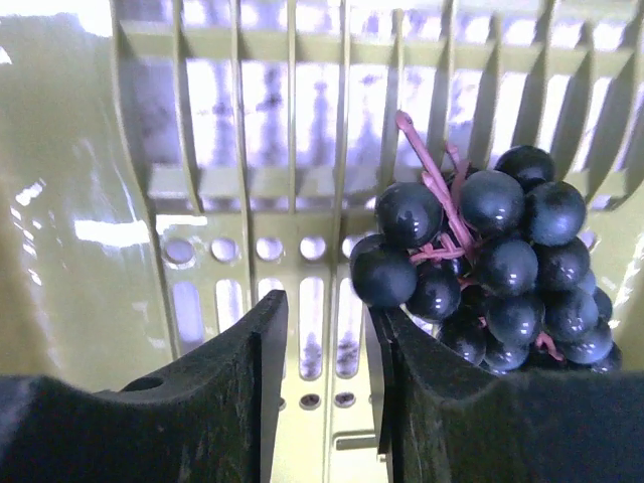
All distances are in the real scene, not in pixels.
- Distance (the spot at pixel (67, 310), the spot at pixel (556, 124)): 19 cm
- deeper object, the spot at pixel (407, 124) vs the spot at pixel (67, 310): The spot at pixel (67, 310)
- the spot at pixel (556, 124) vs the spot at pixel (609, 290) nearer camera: The spot at pixel (556, 124)
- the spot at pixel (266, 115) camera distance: 14 cm
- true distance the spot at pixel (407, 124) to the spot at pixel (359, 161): 2 cm
